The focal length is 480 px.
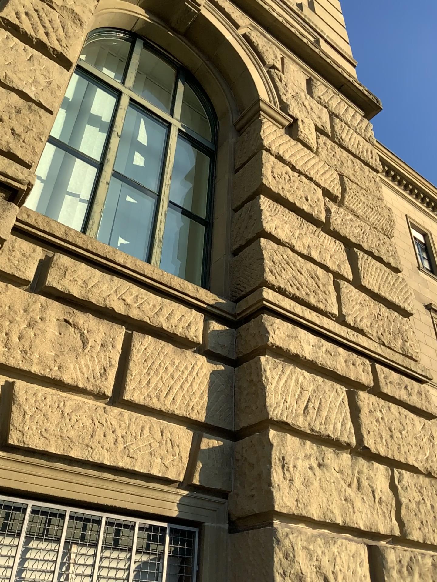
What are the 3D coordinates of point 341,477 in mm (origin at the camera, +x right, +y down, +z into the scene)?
(760, 1182, 2969)

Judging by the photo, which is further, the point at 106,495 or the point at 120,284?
the point at 120,284

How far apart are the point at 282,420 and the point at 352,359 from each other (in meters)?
1.02

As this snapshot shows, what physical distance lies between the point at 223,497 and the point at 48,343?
53.7 inches

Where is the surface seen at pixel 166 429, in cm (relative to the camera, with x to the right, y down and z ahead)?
(-30, 83, 278)

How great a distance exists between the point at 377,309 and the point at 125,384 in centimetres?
248

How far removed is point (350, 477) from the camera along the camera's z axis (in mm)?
3016

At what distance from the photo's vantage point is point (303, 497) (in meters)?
2.71

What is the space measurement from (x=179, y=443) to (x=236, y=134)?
3193 mm

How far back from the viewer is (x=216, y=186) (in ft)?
15.3

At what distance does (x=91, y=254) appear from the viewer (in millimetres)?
2990

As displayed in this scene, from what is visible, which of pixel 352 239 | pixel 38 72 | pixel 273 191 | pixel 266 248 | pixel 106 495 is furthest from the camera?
pixel 352 239

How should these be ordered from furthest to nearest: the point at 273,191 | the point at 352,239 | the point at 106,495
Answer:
1. the point at 352,239
2. the point at 273,191
3. the point at 106,495

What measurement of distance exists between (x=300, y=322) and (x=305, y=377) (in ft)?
1.40

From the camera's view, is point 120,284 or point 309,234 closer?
point 120,284

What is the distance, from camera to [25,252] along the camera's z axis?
8.96ft

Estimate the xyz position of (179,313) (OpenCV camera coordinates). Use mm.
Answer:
(-251, 190, 3209)

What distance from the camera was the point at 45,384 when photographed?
97.8 inches

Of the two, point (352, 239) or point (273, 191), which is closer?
point (273, 191)

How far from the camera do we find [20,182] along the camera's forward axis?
8.47 feet

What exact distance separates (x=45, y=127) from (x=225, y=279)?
173 cm

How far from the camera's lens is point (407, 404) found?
3.81 metres

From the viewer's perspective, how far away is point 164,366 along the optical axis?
2979mm
